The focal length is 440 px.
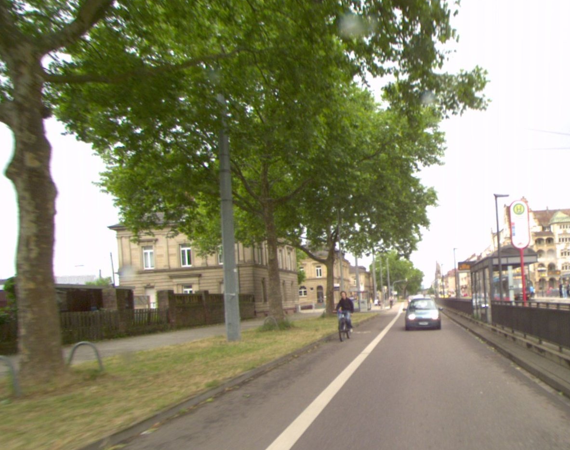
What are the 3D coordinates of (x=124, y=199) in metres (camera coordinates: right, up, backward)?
(-6.70, 0.88, -23.36)

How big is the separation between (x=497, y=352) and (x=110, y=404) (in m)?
8.49

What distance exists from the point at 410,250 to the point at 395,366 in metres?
30.2

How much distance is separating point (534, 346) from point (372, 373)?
385 centimetres

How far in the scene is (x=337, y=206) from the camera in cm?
2550

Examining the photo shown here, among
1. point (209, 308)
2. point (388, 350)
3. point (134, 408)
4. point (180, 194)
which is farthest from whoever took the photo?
point (209, 308)

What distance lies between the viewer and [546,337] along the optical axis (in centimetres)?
786

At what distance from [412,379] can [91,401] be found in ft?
18.0

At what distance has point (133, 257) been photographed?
4821 centimetres

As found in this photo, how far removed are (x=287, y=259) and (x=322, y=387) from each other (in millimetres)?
47310

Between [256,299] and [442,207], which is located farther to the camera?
[256,299]

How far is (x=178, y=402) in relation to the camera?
23.9 feet

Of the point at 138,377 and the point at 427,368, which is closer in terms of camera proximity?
the point at 427,368

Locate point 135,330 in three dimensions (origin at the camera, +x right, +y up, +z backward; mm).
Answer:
(-7597, -5868, -26597)

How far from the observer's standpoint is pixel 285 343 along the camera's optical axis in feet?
52.3

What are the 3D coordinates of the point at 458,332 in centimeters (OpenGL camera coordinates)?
(707, -436, -1671)

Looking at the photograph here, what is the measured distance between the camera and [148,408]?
7.13 m

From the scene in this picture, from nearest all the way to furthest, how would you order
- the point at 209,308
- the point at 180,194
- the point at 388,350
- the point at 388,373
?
the point at 388,373, the point at 388,350, the point at 180,194, the point at 209,308

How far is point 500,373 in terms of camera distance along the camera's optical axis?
309 inches

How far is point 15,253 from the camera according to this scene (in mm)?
9449

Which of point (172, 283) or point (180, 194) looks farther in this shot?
point (172, 283)

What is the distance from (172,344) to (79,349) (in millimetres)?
10561

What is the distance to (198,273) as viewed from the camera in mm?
45684
